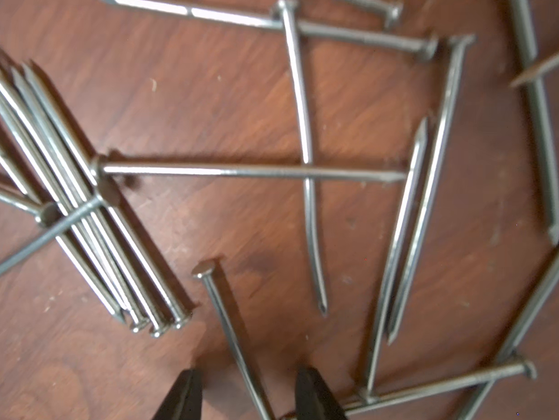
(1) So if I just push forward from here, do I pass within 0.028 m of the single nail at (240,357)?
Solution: yes
